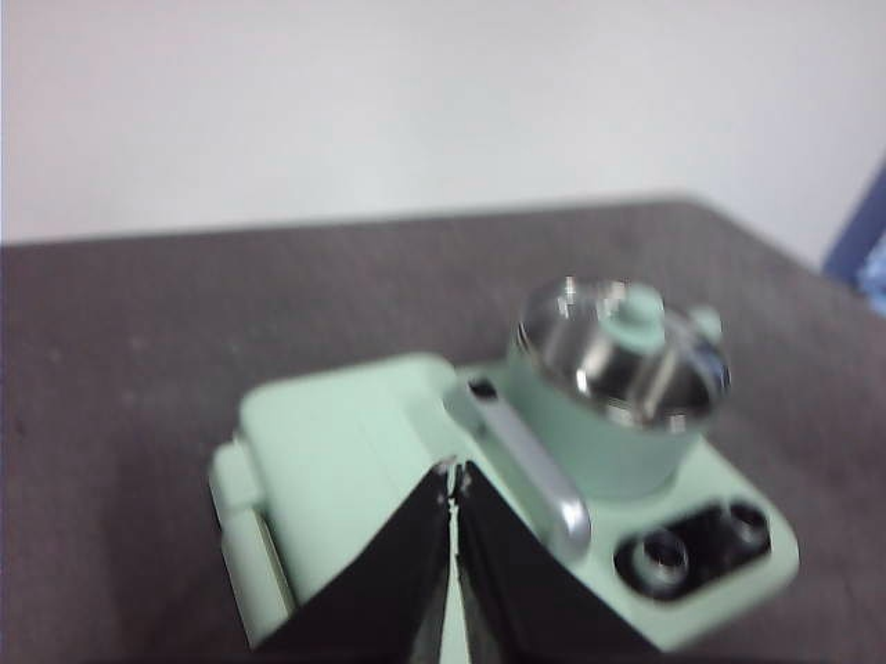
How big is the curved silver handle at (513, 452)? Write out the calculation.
Actual size ≈ 12.8 cm
Edge pixels: (463, 383), (586, 550)
Size in the image = √((586 - 463)² + (550 - 383)²) = 207 px
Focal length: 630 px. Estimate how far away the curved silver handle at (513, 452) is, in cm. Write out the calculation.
Distance = focal length × actual size / size in the image = 630 × 12.8 / 207 = 39.0 cm
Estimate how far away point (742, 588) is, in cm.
42.1
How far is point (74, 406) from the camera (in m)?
0.498
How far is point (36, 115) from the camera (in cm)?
58.5
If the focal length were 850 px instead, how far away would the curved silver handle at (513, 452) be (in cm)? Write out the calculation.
Distance = focal length × actual size / size in the image = 850 × 12.8 / 207 = 52.6 cm
